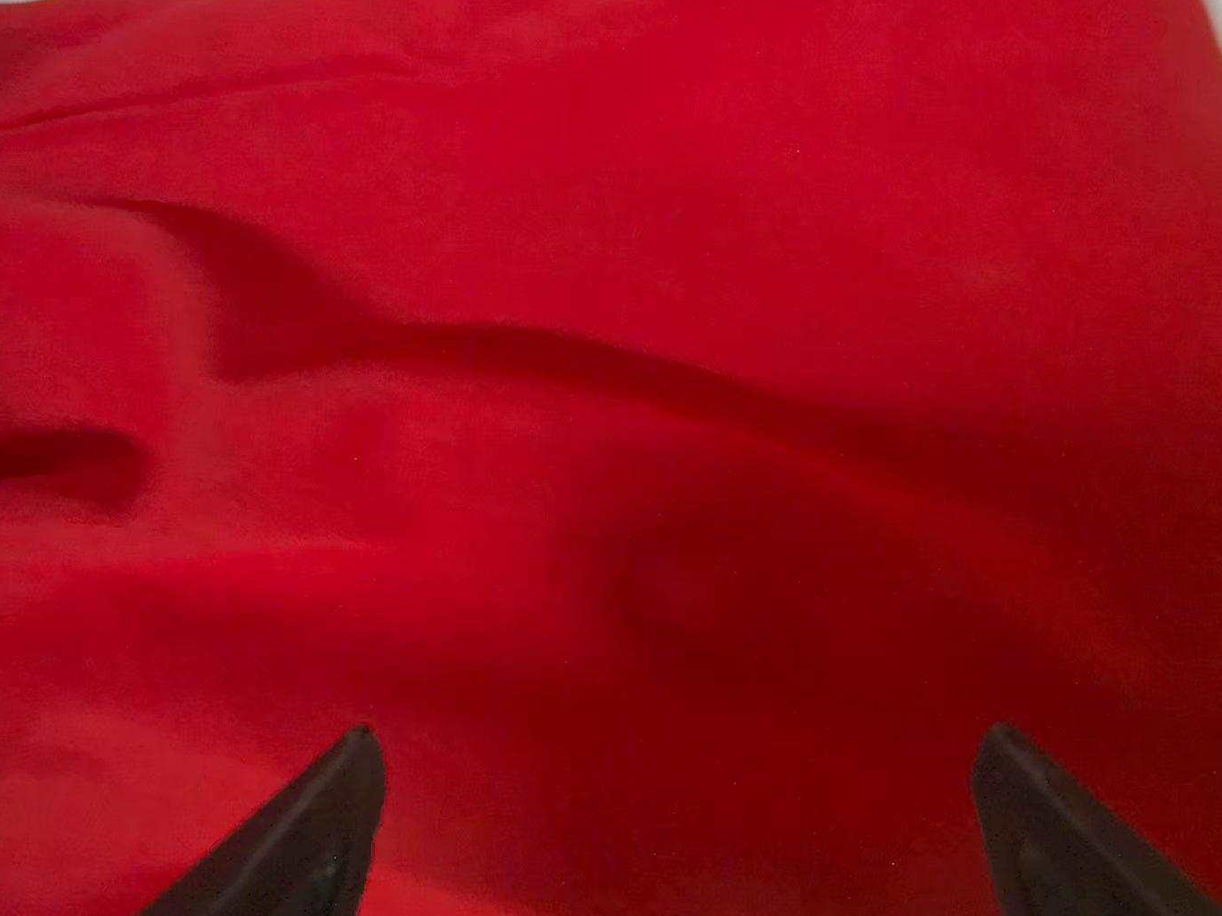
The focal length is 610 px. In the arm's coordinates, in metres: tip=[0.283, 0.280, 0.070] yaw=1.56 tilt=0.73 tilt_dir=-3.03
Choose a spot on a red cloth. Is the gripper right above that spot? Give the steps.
Red cloth: at (652, 364)
Spot straight below the gripper: (700, 691)
Error right in the image ≈ -0.011 m
Error up in the image ≈ 0.078 m
Image right, in the arm's axes = (cos(yaw), sin(yaw)) = (cos(1.56), sin(1.56)) = (0.011, 1.000)
Image up, in the arm's axes = (-sin(yaw), cos(yaw)) = (-1.000, 0.011)
Move = error right × image right + error up × image up = -0.011 × (0.011, 1.000) + 0.078 × (-1.000, 0.011) = (-0.078, -0.010) m
Target = tip + move = (0.283, 0.280) + (-0.078, -0.010) = (0.205, 0.270) m
Distance to move = √((-0.078)² + (-0.010)²) = 0.079 m
Lined up (within 0.02 m)? 0.079 ≥ 0.02, so no
